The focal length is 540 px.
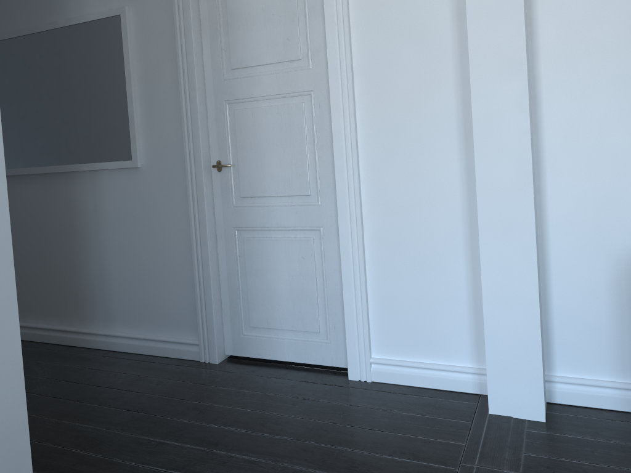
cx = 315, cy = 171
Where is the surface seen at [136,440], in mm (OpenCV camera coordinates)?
(-760, 1142, 2304)

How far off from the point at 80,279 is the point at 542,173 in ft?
9.38

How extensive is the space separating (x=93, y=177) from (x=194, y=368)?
52.8 inches

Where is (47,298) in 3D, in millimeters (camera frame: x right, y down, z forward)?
(-1814, 856, 3667)

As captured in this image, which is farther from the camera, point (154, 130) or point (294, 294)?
point (154, 130)

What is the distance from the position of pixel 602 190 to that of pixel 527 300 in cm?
56

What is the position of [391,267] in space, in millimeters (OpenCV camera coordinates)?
(374, 470, 2663)

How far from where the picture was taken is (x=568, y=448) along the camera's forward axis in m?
2.04

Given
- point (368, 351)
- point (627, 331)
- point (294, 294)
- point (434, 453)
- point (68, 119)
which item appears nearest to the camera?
point (434, 453)

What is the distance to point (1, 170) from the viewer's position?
168 centimetres

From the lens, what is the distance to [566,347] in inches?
93.0

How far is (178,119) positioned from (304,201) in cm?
89

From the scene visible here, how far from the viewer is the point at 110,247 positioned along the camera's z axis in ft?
11.2

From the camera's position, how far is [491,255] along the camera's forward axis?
89.5 inches

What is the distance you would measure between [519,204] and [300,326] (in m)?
1.37

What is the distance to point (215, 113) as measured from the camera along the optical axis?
308cm

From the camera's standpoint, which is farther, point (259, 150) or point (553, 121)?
point (259, 150)

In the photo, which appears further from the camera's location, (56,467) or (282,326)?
(282,326)

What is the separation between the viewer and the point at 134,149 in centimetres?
324

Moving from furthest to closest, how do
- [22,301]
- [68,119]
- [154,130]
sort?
[22,301] > [68,119] > [154,130]

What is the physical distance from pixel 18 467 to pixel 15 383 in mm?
259

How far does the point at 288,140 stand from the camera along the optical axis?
9.54 ft

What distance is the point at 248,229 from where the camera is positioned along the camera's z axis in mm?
3048
